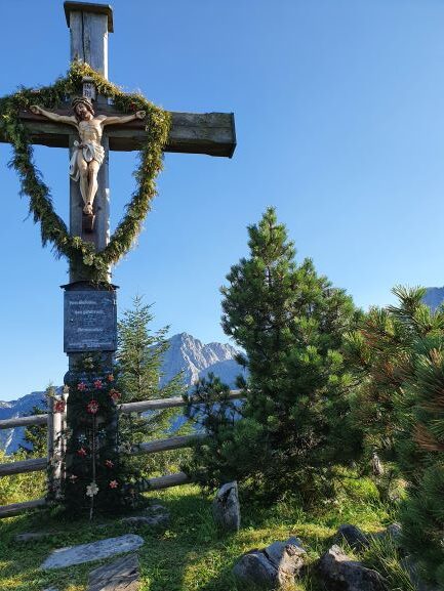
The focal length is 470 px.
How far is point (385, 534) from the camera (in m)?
4.207
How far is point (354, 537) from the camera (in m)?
4.297
